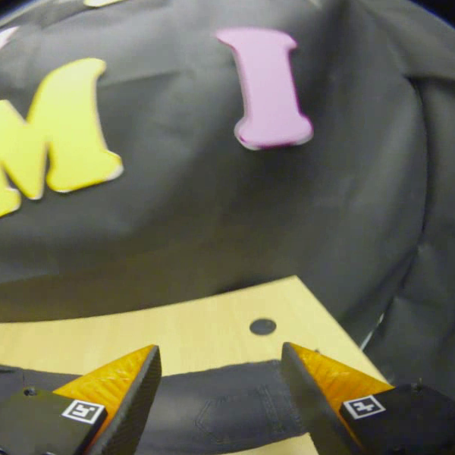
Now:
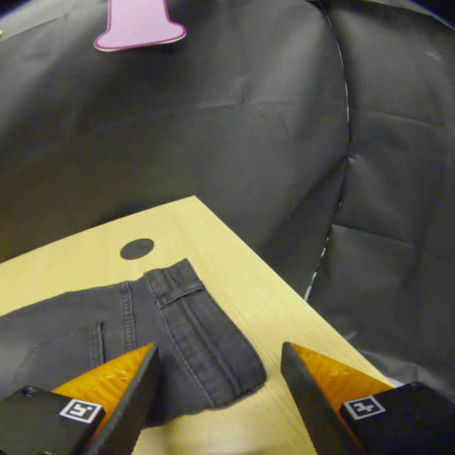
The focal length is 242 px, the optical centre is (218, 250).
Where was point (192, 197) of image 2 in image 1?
[296, 279]
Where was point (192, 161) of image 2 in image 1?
[302, 252]
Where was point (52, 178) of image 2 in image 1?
[194, 258]
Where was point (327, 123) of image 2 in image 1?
[405, 219]
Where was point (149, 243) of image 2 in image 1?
[273, 321]
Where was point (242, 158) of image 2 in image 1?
[339, 250]
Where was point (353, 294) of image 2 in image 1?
[400, 351]
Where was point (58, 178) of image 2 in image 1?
[199, 258]
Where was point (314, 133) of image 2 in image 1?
[394, 229]
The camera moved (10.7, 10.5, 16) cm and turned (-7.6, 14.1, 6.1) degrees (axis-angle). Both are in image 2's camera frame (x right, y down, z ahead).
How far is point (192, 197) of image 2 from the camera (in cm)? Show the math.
Match in image 1: (296, 279)
Lens distortion: too large to triangulate
Depth by eye: about 47.7 cm
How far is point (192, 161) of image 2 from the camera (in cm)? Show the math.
Match in image 1: (302, 252)
Lens distortion: too large to triangulate
Depth by eye: about 43.4 cm
